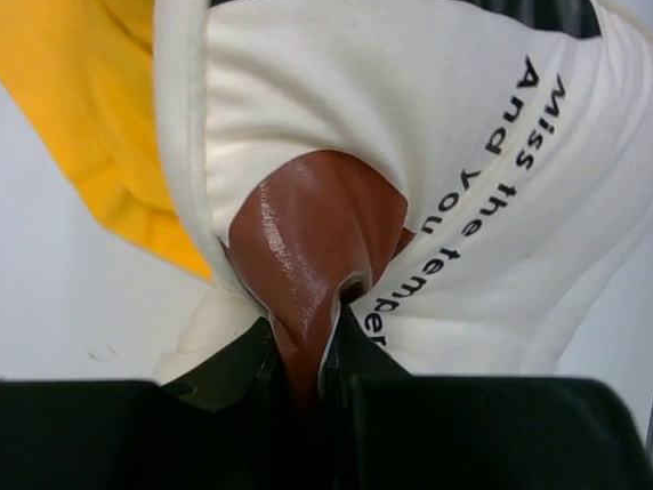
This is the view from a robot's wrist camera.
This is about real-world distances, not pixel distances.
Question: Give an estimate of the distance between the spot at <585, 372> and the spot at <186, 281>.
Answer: 33.4 cm

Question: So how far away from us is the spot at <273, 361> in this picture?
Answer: 9.3 cm

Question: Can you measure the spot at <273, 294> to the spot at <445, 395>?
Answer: 7.0 cm

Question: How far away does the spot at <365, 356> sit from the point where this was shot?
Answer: 9.3 cm

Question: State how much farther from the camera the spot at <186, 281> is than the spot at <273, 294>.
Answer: 25.8 cm

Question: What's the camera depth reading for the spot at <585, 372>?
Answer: 36.0 cm

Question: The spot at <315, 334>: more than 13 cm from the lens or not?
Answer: no

